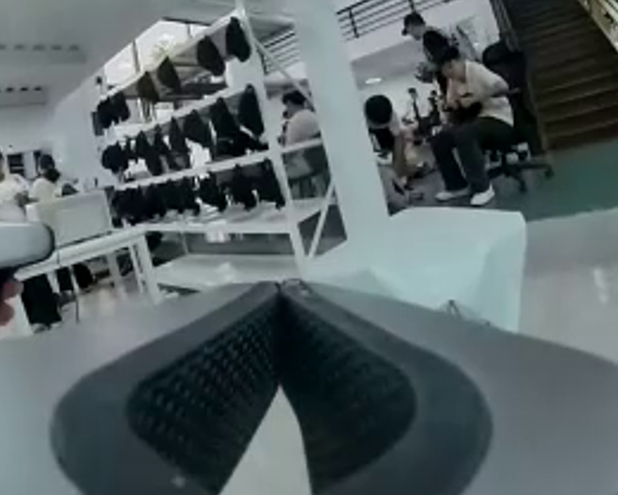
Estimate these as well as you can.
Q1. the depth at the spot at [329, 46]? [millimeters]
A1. about 2028 millimeters

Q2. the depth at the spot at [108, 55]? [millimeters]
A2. about 3664 millimeters

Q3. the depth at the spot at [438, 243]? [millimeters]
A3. about 1060 millimeters

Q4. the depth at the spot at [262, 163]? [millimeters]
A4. about 2030 millimeters

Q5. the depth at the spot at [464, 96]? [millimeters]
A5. about 2472 millimeters

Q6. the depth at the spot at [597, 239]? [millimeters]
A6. about 1801 millimeters

